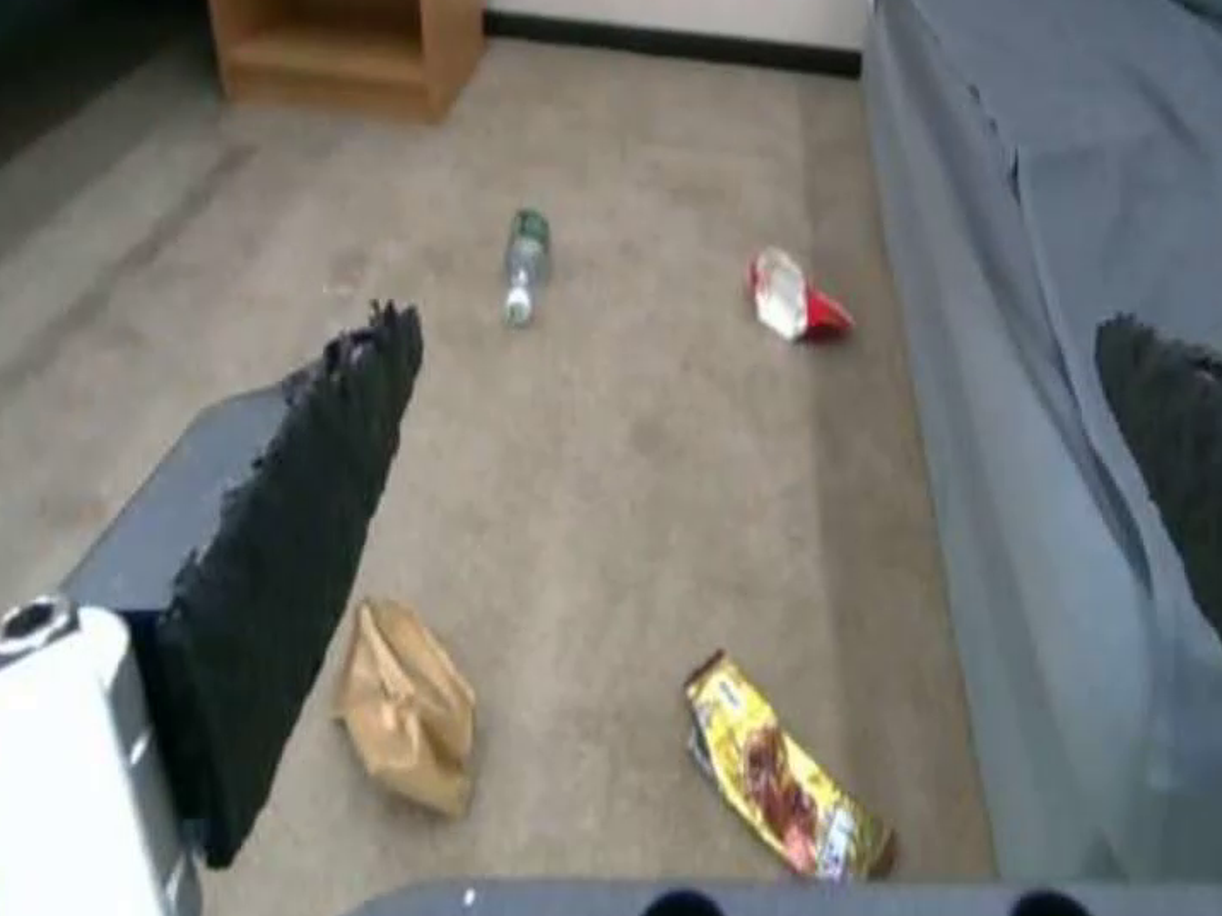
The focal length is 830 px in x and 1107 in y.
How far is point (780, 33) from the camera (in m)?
1.86
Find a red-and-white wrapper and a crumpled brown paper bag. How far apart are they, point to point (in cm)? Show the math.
Red-and-white wrapper: pixel (795, 298), depth ~ 117.7 cm
Crumpled brown paper bag: pixel (409, 704), depth ~ 67.0 cm
Offset in the image plane ~ 45.8 cm
Depth offset = 117.7 - 67.0 = 50.7 cm
Total distance = sqrt(offset in the image plane**2 + depth offset**2) = sqrt(45.8**2 + 50.7**2) = 68.3 cm
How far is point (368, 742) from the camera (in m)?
0.67
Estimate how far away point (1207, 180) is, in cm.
81.9
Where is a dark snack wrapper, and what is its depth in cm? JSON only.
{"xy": [788, 769], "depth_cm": 72.4}
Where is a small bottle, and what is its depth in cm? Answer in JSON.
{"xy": [523, 258], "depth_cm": 118.7}
